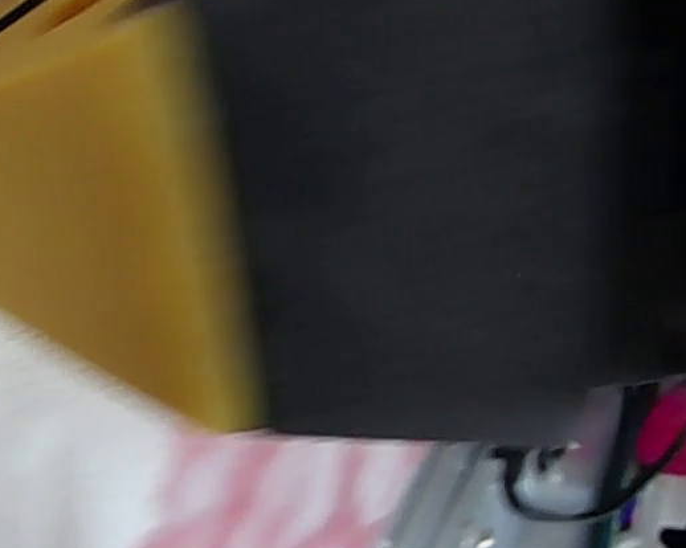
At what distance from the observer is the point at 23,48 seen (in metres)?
0.064

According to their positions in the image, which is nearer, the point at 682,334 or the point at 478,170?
the point at 478,170

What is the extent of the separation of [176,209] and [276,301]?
10 millimetres

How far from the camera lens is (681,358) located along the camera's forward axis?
8.5 centimetres

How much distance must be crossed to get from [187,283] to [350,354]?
14 millimetres

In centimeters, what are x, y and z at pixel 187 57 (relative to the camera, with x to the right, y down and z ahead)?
(-0.9, -1.3, 5.4)

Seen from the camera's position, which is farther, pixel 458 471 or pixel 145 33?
pixel 458 471

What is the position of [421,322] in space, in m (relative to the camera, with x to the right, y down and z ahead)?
(0.006, 0.004, 0.068)

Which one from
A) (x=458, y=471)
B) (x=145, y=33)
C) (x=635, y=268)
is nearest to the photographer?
(x=145, y=33)

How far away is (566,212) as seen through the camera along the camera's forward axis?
6.6 centimetres

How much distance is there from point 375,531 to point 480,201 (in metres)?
0.172

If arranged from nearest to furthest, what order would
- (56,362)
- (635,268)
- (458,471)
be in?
(635,268), (56,362), (458,471)

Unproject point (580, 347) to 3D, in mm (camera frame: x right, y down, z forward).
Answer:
(20, 6, 73)

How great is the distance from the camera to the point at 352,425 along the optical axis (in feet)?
0.238

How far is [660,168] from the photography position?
0.070 meters

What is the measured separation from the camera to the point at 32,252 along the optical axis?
6.9cm

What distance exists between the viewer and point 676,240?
0.250 ft

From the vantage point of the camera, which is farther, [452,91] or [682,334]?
[682,334]

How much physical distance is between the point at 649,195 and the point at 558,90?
16 mm

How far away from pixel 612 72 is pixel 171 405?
1.68 inches

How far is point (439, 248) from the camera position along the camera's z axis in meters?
0.065

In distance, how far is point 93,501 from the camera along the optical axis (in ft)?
0.380
